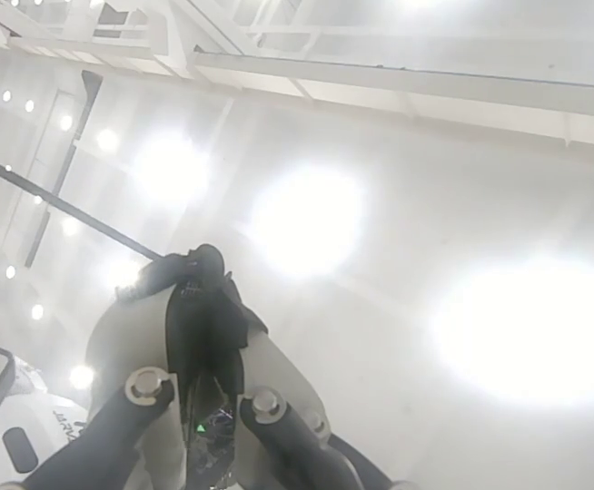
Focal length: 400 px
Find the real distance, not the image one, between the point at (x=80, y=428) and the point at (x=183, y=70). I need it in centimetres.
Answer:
582.1cm
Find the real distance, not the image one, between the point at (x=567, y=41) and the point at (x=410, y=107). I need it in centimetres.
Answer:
110.6cm
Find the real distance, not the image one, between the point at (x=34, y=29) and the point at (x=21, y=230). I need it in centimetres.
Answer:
294.8cm
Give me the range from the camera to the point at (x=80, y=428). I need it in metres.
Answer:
0.432m
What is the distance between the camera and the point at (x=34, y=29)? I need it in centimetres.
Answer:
580.7cm
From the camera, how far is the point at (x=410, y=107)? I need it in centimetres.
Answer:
425.3cm
